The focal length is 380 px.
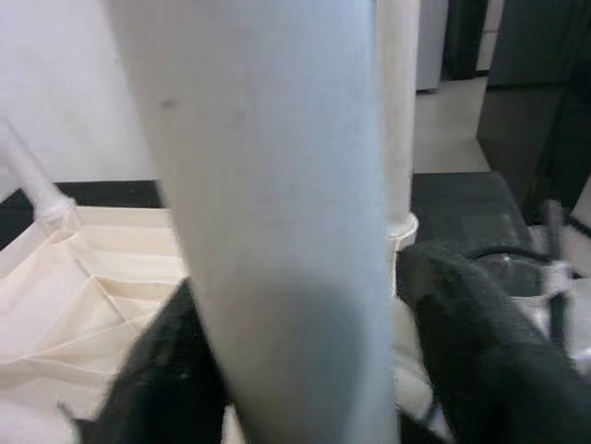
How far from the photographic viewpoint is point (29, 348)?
37.3 centimetres

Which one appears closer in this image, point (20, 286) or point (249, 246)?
point (249, 246)

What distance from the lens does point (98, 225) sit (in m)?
0.488

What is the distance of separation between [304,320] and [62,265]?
0.493 metres

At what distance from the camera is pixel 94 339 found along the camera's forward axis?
1.213 ft

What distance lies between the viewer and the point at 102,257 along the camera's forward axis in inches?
17.83

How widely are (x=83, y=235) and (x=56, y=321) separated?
12.8cm

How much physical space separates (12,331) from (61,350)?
0.072 metres

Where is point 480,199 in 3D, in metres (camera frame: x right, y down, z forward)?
(0.229, -0.028, 0.476)

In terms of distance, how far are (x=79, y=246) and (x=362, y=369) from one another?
0.501m

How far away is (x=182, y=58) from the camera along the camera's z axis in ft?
0.199

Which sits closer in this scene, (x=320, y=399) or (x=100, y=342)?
(x=320, y=399)

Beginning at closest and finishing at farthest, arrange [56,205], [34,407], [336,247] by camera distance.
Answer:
[336,247]
[34,407]
[56,205]

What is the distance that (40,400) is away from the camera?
33.1 centimetres

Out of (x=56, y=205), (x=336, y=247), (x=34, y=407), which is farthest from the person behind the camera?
(x=56, y=205)

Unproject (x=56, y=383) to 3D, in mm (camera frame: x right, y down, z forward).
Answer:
(-220, 147, 340)

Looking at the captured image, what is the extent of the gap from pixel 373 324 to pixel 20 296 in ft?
1.628

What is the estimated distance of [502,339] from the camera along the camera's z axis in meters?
0.060

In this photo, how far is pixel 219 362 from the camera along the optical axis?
2.57 inches

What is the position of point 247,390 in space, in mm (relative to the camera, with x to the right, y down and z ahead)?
(-9, 29, 64)

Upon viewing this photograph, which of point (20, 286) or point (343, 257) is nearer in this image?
point (343, 257)

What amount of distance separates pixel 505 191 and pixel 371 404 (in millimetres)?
487

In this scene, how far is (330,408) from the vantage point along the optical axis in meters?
0.063
